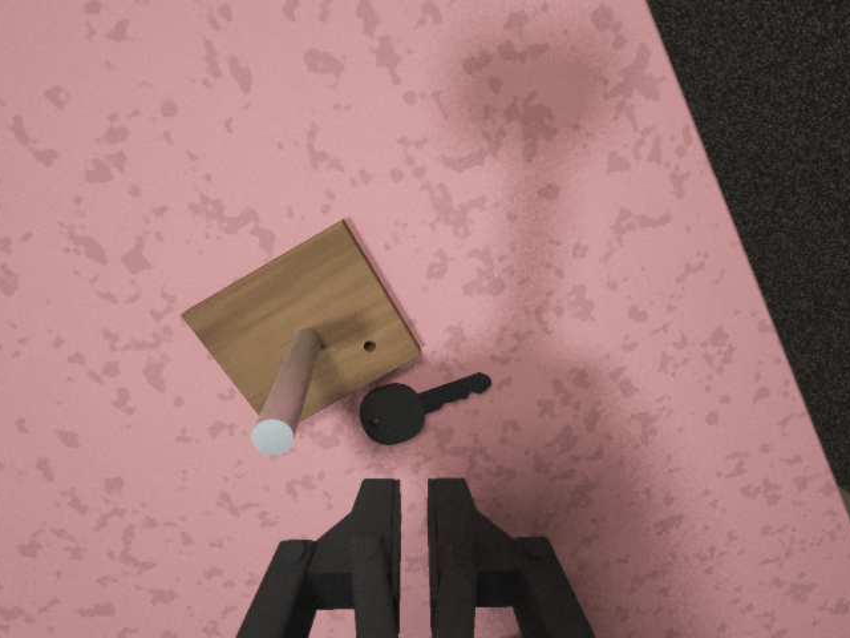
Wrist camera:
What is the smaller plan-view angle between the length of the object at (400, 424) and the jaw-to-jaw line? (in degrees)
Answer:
Around 18 deg.
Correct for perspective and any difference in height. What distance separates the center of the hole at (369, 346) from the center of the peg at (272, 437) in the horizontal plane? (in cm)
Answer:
Around 2 centimetres.
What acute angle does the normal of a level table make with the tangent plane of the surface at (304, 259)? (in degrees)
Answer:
Around 90 deg.
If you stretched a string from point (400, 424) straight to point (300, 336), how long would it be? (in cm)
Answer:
Around 5 centimetres.
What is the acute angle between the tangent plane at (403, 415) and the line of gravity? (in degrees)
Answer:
Around 90 deg.
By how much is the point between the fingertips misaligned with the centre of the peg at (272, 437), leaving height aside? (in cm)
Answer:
Around 4 centimetres.
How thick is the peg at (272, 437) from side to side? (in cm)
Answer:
Around 1 centimetre.
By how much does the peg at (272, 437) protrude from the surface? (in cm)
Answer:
Around 6 centimetres.
